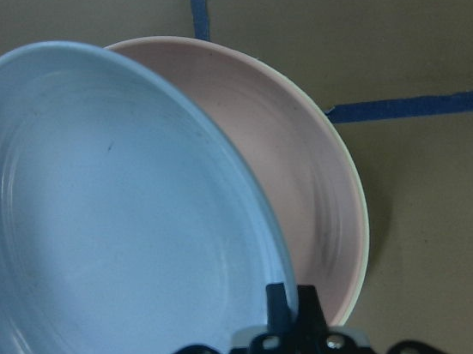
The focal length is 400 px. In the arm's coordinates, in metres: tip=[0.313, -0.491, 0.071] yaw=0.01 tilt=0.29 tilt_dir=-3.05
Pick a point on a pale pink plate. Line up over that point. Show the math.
Pale pink plate: at (293, 149)
Where the gripper would land: (316, 254)
Error right in the image ≈ -0.012 m
Error up in the image ≈ 0.059 m
Image right, in the arm's axes = (cos(yaw), sin(yaw)) = (cos(0.01), sin(0.01)) = (1.000, 0.010)
Image up, in the arm's axes = (-sin(yaw), cos(yaw)) = (-0.010, 1.000)
Move = error right × image right + error up × image up = -0.012 × (1.000, 0.010) + 0.059 × (-0.010, 1.000) = (-0.013, 0.059) m
New position = tip + move = (0.313, -0.491) + (-0.013, 0.059) = (0.300, -0.432) m
Distance to move = √((-0.013)² + 0.059²) = 0.060 m
Lined up before moving (within 0.02 m)? 0.060 ≥ 0.02, so no
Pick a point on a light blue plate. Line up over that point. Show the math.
Light blue plate: at (135, 245)
Where the gripper would land: (316, 254)
Error right in the image ≈ -0.078 m
Error up in the image ≈ 0.018 m
Image right, in the arm's axes = (cos(yaw), sin(yaw)) = (cos(0.01), sin(0.01)) = (1.000, 0.010)
Image up, in the arm's axes = (-sin(yaw), cos(yaw)) = (-0.010, 1.000)
Move = error right × image right + error up × image up = -0.078 × (1.000, 0.010) + 0.018 × (-0.010, 1.000) = (-0.078, 0.017) m
New position = tip + move = (0.313, -0.491) + (-0.078, 0.017) = (0.235, -0.474) m
Distance to move = √((-0.078)² + 0.017²) = 0.080 m
Lined up before moving (within 0.02 m)? 0.080 ≥ 0.02, so no
